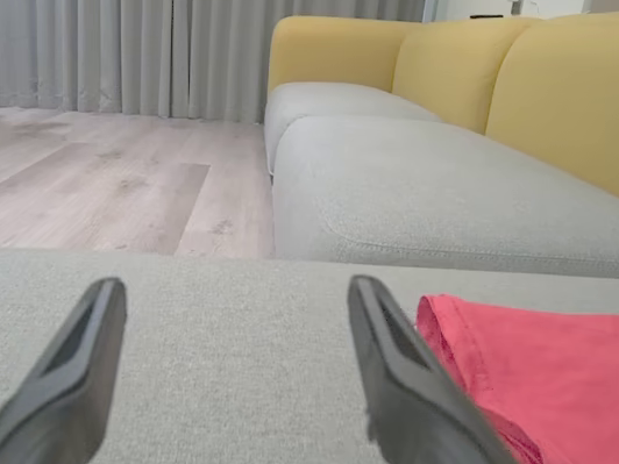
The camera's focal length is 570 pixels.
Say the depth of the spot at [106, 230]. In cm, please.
158.7 cm
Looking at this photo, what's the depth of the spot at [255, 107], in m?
3.776 m
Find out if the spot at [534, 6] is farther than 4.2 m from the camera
no
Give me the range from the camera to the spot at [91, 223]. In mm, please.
1631 mm
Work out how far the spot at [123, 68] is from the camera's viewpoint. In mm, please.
3636 mm
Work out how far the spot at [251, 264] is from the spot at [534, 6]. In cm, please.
211.4 cm
